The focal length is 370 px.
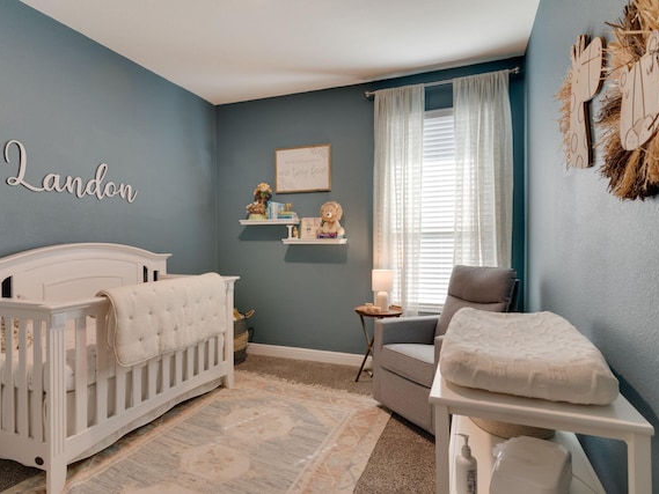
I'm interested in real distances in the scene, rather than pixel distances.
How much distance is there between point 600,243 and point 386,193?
2.03 metres

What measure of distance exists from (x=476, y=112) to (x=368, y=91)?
938mm

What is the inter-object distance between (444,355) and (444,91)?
2.71m

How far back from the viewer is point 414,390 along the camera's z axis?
2.17 meters

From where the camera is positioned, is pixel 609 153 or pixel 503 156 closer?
pixel 609 153

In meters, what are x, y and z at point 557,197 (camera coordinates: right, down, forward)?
(1.11, -0.24, 1.81)

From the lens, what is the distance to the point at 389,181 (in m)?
3.15

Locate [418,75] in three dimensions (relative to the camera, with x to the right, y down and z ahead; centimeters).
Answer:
(76, -145, 317)

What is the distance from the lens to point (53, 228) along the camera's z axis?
93.4 inches

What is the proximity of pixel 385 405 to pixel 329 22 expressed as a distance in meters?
2.50

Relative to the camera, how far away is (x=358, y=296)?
3374 mm

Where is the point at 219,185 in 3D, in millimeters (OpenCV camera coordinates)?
(-1150, -641, 3912)

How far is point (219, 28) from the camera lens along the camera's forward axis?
246cm

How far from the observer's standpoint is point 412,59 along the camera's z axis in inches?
115

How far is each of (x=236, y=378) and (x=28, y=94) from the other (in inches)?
93.7

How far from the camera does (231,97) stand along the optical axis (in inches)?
146

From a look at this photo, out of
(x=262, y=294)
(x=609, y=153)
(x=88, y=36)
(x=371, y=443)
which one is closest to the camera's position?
(x=609, y=153)

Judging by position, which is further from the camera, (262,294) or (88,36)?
(262,294)

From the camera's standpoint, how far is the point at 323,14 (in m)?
2.33

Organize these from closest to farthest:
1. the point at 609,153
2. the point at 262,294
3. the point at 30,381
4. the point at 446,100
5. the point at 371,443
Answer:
the point at 609,153 < the point at 30,381 < the point at 371,443 < the point at 446,100 < the point at 262,294

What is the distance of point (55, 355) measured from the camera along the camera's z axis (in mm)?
1637

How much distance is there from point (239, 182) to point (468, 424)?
10.3 ft

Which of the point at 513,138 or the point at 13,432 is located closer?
the point at 13,432
